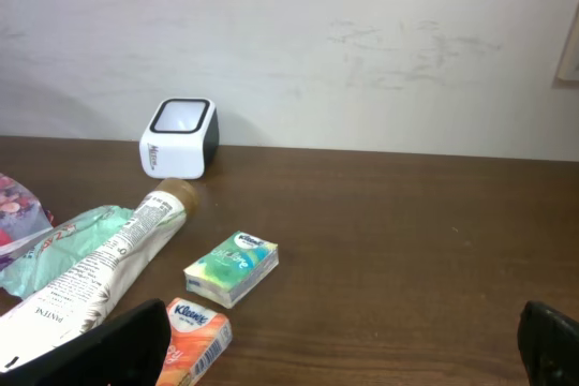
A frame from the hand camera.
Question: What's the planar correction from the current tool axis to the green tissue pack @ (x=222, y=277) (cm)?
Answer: 10.4cm to the left, 12.3cm down

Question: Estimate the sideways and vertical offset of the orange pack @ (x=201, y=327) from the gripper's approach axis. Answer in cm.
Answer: 10.6cm to the left, 13.2cm down

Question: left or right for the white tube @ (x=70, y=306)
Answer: left

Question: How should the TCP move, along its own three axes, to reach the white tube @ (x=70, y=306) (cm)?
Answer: 20.9cm to the left, 11.9cm down, 13.1cm forward

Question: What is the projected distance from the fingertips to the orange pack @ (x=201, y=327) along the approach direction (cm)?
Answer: 12.4cm

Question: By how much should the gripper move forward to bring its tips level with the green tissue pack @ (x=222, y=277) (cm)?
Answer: 17.3cm

